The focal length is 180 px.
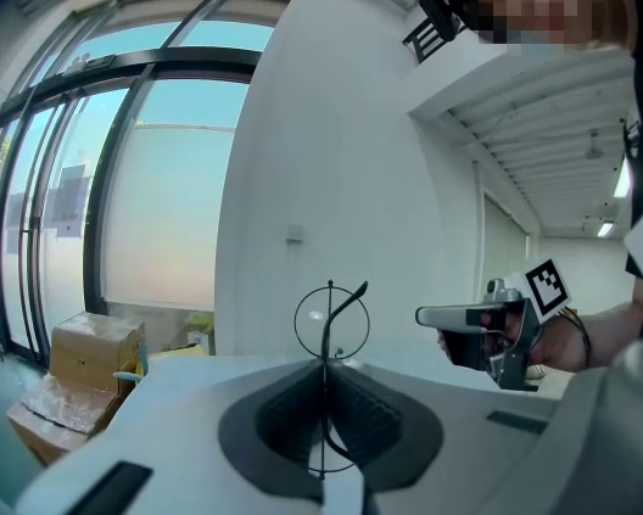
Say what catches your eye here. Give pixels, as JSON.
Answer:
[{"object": "glasses", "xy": [331, 323]}]

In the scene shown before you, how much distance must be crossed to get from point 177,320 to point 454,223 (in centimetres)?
247.1

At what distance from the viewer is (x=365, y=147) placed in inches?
42.50

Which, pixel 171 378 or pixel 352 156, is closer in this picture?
pixel 171 378

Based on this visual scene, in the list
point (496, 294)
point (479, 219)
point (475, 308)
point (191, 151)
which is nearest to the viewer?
point (475, 308)

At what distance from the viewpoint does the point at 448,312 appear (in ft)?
0.58

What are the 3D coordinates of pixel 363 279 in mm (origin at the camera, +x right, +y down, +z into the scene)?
(250, 129, 1066)

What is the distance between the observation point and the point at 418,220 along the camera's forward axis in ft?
4.09

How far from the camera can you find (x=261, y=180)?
85.3cm

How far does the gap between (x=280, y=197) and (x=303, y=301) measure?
54.1 cm

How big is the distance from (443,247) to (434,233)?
0.18m

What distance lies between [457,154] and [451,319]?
2171 mm

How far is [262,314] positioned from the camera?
2.815 ft

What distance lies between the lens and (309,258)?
949 mm

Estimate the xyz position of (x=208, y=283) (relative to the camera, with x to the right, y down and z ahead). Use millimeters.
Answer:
(-718, 155, 1060)

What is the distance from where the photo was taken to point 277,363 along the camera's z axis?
56.6 cm

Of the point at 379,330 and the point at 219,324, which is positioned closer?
the point at 219,324

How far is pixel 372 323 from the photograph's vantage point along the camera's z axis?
3.581 feet
